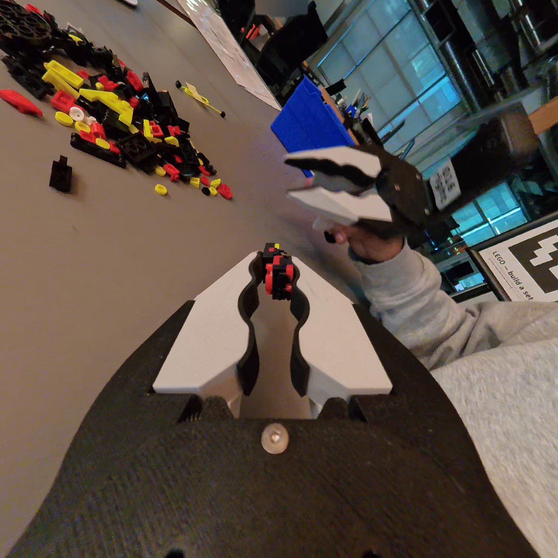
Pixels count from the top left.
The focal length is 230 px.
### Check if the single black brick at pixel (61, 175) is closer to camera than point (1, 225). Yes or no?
No.

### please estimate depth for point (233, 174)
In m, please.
0.275 m.

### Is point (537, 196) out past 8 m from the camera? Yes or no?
No.

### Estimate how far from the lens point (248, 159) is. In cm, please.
32.5 cm.

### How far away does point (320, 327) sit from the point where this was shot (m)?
0.083 m.

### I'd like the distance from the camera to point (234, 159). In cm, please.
29.3 cm.

